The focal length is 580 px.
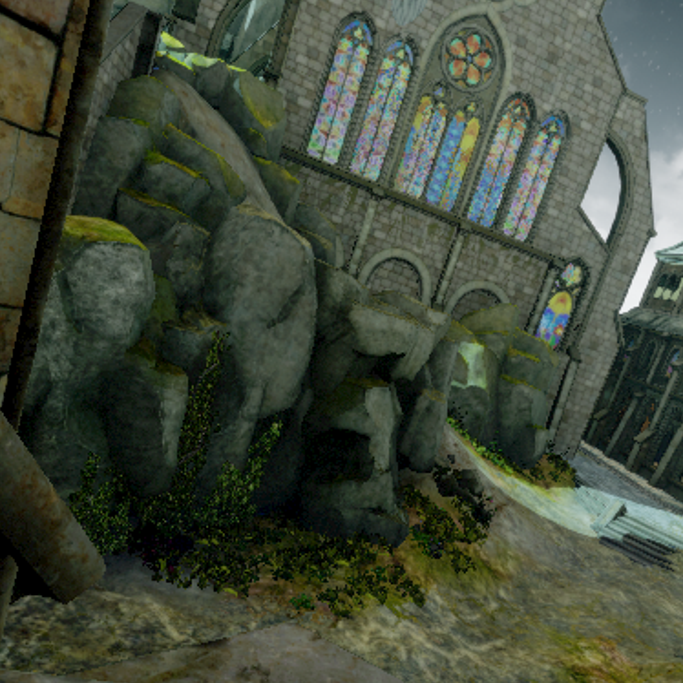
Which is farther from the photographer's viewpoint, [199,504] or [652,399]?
[652,399]

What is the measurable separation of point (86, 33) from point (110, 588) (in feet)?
38.5

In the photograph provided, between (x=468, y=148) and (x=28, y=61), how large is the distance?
160 feet

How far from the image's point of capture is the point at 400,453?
65.4 ft

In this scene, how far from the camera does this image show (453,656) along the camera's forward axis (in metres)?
13.0

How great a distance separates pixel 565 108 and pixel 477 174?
5838mm

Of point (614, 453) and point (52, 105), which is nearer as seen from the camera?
point (52, 105)

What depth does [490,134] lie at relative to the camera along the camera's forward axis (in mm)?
30721

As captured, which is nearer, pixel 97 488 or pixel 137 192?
pixel 97 488

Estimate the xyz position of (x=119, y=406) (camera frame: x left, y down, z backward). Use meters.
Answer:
(4.73, 1.50, -13.31)

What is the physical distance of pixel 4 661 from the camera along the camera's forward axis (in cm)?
946

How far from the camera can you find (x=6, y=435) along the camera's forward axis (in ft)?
5.45

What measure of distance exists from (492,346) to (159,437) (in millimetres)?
19904

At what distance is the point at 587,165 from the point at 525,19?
25.5 ft

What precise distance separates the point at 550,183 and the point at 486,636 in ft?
80.9

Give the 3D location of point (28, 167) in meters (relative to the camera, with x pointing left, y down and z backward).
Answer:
(1.64, -0.90, -3.48)

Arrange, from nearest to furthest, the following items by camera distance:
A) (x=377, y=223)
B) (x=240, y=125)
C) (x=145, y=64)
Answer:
(x=145, y=64) < (x=240, y=125) < (x=377, y=223)

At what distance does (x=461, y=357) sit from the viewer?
90.3 feet

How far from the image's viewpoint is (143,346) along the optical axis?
1386cm

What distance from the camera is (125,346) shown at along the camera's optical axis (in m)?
13.2

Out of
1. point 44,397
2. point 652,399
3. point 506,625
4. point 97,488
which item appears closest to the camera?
point 44,397

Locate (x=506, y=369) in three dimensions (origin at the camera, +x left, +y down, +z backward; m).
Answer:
(-8.59, 1.55, -29.19)

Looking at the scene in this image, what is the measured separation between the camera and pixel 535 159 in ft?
122
